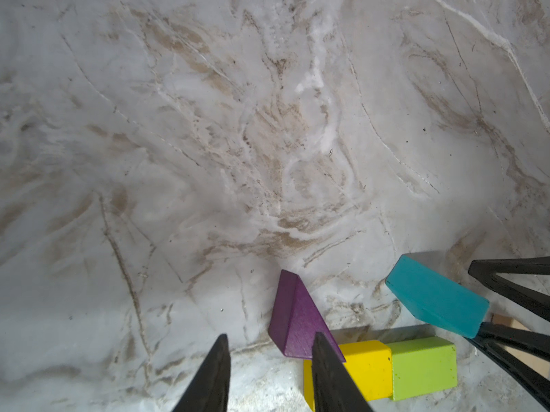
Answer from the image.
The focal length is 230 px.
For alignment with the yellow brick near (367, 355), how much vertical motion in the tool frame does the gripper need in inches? 2.4 in down
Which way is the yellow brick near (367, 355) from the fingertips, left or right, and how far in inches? 2.5 in right
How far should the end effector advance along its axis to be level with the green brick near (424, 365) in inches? approximately 1.6 in
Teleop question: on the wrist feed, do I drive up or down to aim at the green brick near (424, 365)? down
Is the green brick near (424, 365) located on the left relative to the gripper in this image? nope
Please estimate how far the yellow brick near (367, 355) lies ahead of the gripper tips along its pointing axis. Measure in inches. approximately 1.4 in
